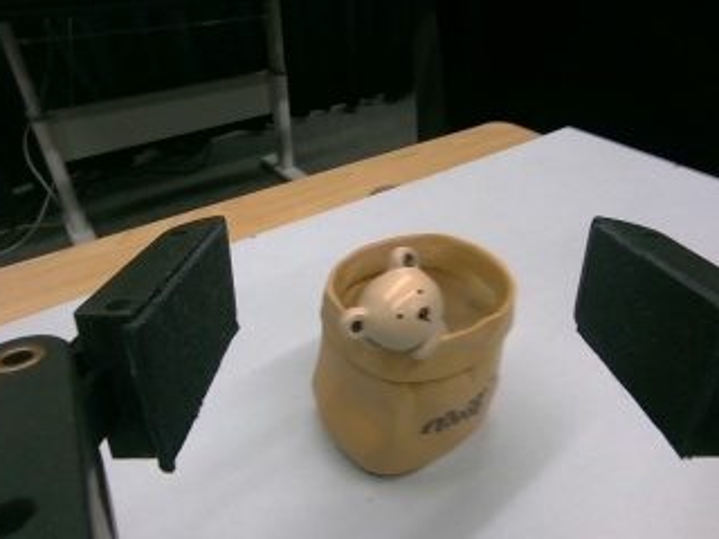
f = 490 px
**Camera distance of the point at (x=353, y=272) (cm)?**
21.6 cm

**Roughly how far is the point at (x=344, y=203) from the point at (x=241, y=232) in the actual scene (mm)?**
97 mm

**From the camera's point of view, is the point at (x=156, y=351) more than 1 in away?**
Yep

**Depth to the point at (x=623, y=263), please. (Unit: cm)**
9.5 cm

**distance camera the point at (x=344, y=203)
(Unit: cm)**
44.5 cm

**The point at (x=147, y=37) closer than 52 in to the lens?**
Nope

